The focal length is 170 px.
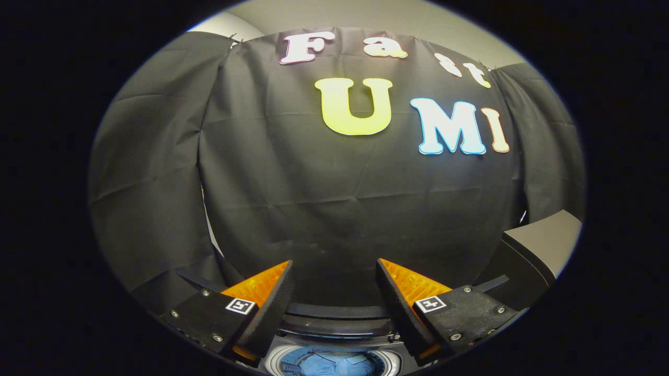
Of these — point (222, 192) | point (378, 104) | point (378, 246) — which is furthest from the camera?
point (378, 246)

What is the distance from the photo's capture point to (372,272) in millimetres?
703

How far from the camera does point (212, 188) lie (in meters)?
0.502

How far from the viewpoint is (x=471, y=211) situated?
640 mm

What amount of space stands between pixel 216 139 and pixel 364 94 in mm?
622

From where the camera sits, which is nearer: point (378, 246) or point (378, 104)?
point (378, 104)

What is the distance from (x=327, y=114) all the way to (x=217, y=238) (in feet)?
2.342

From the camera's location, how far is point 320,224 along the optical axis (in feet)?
2.157

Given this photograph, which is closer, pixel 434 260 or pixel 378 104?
pixel 378 104

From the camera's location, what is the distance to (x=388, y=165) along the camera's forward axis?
643 mm

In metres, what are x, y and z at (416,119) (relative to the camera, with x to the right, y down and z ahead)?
(0.321, -0.365, 0.604)

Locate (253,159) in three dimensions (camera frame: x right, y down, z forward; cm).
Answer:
(-31.5, -14.8, 55.9)

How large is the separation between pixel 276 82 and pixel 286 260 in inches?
33.93

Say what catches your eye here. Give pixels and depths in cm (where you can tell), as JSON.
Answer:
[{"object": "top-loading washing machine", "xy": [334, 327]}, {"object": "booth", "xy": [339, 209], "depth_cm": 65.6}, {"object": "small square black-and-white marker", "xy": [240, 305]}]

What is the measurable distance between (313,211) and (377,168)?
0.310 metres

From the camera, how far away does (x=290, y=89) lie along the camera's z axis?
556 mm

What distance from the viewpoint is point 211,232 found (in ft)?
1.693

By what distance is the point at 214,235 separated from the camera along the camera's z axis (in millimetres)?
525
